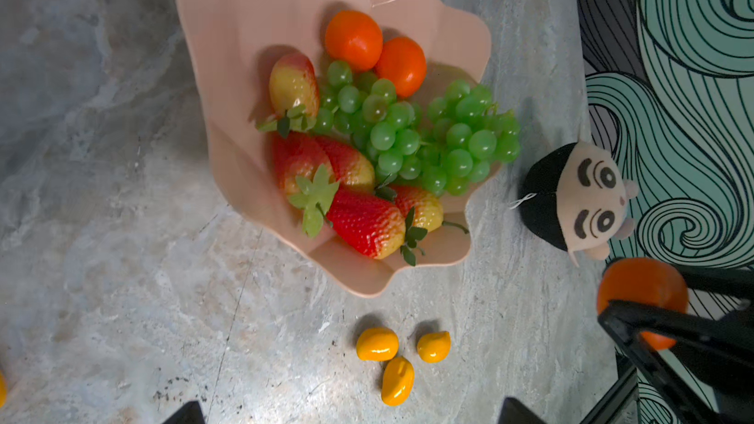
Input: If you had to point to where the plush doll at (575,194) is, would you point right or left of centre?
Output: Right
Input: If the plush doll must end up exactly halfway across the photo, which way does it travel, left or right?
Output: Left
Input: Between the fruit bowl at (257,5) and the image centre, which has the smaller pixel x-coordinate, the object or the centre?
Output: The object
